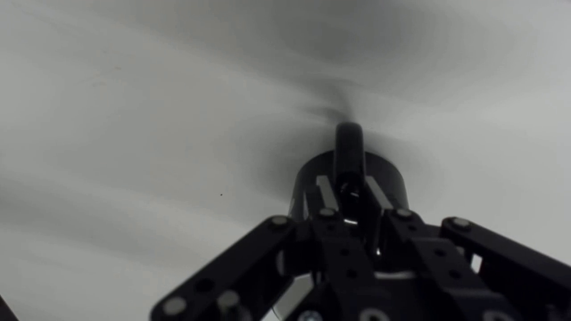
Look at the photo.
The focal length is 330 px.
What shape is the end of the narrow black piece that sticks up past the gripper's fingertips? Rounded
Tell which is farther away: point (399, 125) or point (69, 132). point (69, 132)
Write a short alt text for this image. Robot gripper over a dark object on a pale surface
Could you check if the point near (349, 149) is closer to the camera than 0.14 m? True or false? false
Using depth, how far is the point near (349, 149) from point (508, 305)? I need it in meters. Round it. 0.11 m
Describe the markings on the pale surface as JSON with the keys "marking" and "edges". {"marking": "grey shadows", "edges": "soft"}
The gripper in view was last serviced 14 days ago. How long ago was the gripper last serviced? 14 days ago
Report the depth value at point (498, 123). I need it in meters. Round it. 0.21 m
